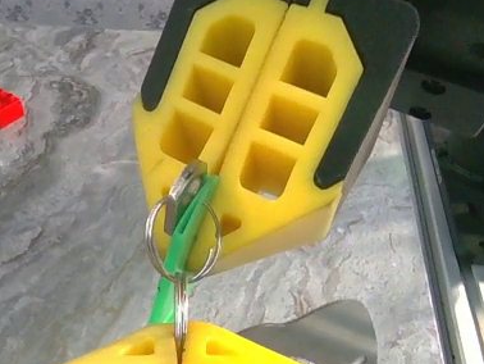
(1) If the photo were rotated a quarter turn clockwise, would the smooth red block at (7, 109) end up nearer the top or bottom?
Solution: Top.
(2) If the camera pans right, will the smooth red block at (7, 109) drift toward the middle of the frame?
Solution: No.
